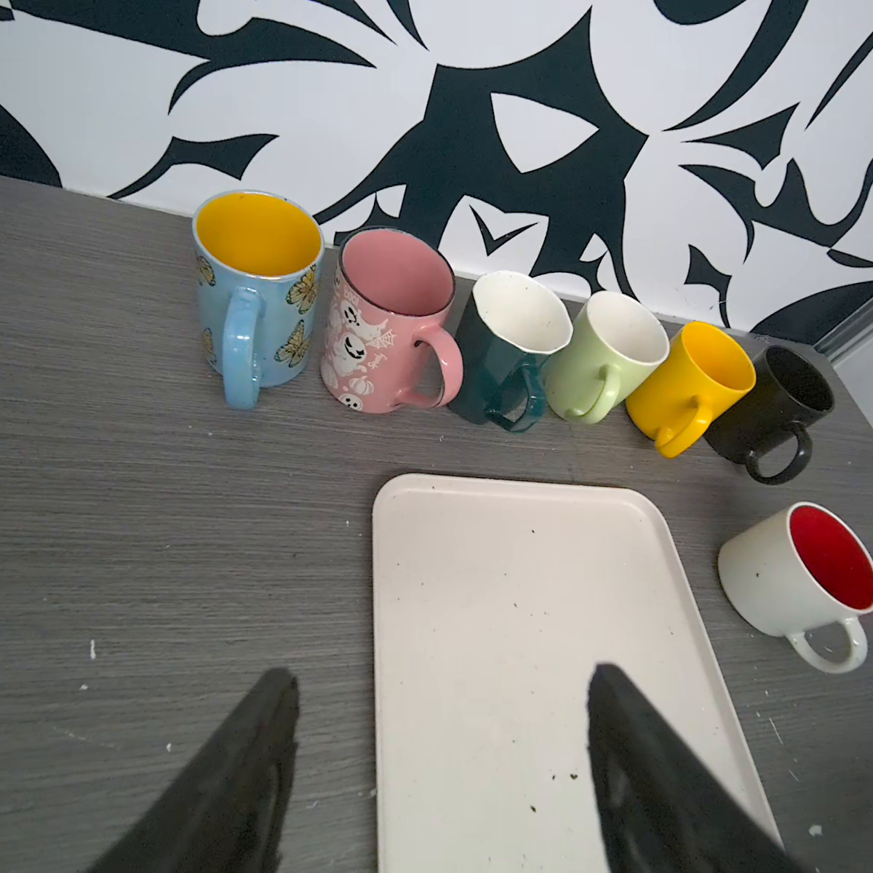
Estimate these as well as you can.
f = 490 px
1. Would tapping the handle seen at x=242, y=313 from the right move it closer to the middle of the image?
No
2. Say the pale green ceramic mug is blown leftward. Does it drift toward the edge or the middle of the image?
The middle
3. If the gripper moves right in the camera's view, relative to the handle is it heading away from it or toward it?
Away from it
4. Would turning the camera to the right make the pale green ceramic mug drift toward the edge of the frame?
No
